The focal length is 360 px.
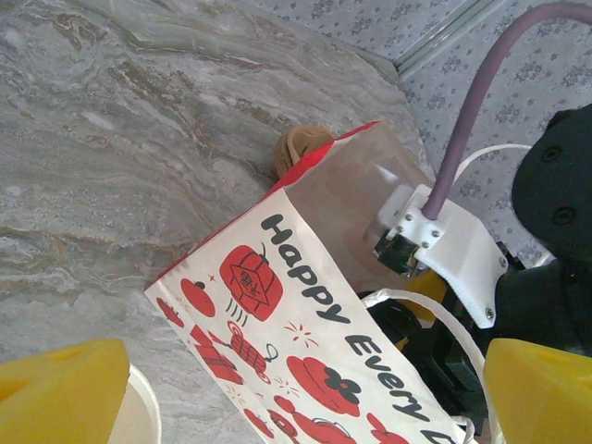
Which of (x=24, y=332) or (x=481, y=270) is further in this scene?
(x=24, y=332)

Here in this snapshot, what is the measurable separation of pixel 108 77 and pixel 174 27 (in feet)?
0.468

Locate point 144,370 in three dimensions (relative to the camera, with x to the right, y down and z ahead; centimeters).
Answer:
(-14.7, 14.0, 34.1)

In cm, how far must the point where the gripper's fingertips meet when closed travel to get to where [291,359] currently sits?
16.0

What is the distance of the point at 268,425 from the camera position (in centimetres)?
34.6

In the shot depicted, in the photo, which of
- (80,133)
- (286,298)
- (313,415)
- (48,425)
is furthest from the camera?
(80,133)

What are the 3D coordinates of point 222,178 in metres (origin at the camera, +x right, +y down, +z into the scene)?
(-0.101, -0.056, 0.469)

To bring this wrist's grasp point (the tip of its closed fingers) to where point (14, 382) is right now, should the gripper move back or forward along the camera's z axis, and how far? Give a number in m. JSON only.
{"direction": "back", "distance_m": 0.023}

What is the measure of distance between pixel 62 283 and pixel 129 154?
0.155m

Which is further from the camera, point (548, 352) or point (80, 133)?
point (80, 133)

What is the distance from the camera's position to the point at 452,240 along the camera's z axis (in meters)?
0.187

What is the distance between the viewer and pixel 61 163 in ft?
1.176

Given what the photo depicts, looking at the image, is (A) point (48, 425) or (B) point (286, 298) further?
(B) point (286, 298)

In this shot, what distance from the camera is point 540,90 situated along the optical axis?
71.3cm

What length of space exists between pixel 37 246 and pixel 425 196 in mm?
332

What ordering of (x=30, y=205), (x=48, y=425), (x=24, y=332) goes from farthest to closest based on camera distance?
(x=30, y=205) > (x=24, y=332) > (x=48, y=425)

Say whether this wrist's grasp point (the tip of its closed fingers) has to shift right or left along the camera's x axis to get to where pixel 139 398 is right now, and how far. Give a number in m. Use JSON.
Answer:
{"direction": "left", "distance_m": 0.089}

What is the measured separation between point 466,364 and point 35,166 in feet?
1.292

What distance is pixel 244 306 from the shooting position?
0.798 feet

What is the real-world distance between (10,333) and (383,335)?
302mm

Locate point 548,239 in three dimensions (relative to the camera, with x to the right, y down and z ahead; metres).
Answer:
(0.079, 0.005, 0.114)

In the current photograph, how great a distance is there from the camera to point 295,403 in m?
0.277

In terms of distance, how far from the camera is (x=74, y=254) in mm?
338

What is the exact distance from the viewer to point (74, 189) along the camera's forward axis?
1.173ft

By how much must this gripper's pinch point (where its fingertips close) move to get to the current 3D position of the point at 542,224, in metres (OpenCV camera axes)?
(0.078, -0.034, 0.024)

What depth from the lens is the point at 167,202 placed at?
0.412 metres

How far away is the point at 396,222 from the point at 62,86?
39.1 cm
